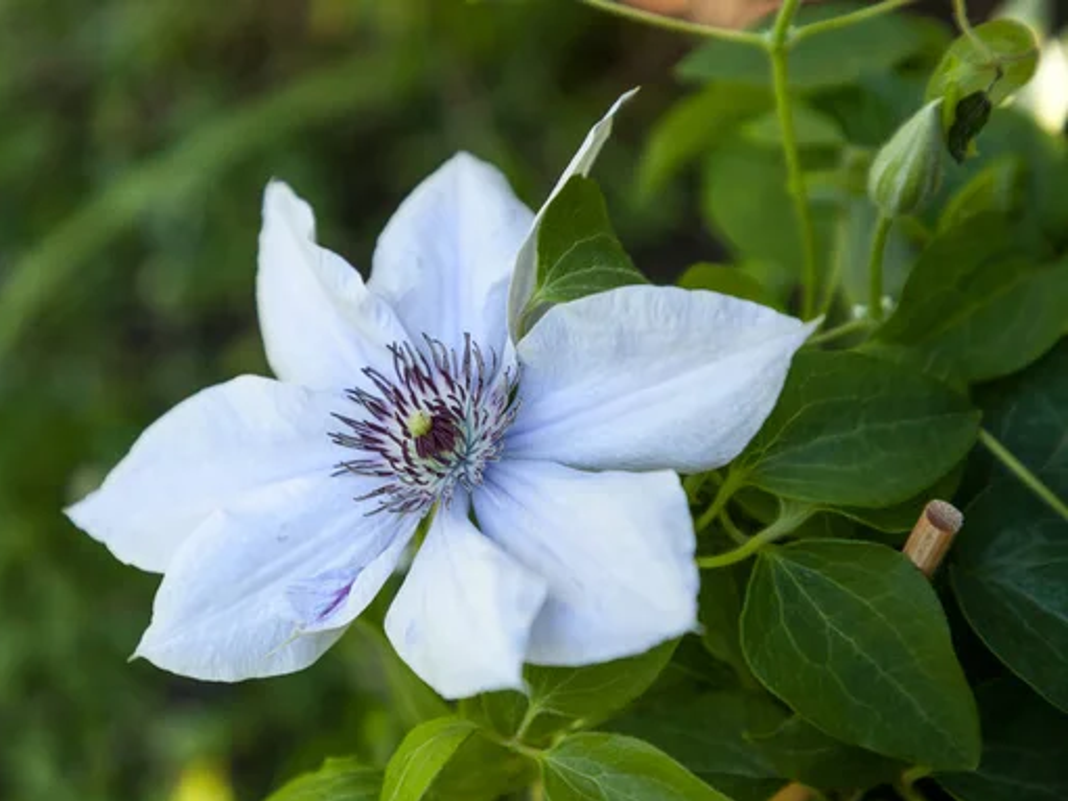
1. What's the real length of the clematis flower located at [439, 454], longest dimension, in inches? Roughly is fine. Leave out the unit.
5
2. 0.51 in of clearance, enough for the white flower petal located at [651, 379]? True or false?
False
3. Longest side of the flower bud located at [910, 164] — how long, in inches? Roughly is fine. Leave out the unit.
1
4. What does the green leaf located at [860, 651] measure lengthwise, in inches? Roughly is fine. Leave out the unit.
2
